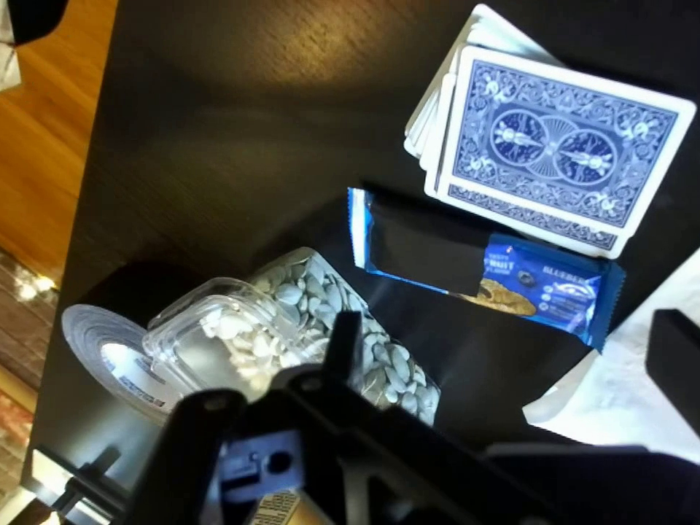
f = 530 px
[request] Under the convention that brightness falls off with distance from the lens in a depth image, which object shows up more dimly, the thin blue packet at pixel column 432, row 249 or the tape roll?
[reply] The tape roll
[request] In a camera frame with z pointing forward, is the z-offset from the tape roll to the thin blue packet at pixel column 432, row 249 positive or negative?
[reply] Negative
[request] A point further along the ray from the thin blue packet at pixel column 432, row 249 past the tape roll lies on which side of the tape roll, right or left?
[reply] Left
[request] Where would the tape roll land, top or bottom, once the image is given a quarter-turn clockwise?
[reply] Top
